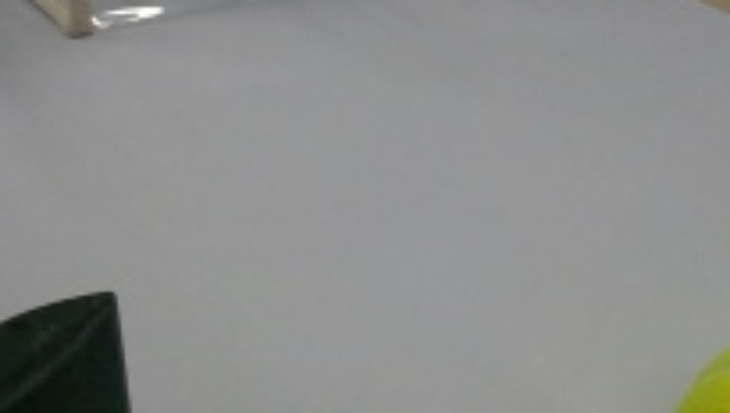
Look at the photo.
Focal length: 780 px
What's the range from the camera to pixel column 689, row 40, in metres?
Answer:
~0.424 m
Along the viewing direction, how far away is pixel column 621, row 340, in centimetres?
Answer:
~23.1 cm
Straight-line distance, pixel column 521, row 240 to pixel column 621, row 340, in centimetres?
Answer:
~5.4 cm
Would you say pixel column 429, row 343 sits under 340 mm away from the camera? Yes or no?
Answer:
yes
